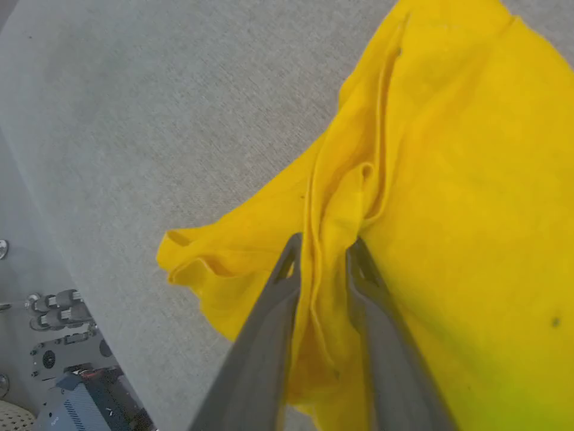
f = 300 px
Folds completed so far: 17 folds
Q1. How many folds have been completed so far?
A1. 17 folds

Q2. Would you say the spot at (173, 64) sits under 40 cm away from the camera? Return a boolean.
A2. true

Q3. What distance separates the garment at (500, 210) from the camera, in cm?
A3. 9.6 cm

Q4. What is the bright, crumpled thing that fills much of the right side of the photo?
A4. It is a piece of yellow fabric.

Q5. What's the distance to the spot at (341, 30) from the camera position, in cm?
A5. 13.2 cm

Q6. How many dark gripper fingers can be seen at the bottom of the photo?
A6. Two

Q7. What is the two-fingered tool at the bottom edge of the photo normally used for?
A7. Gripping and picking things up

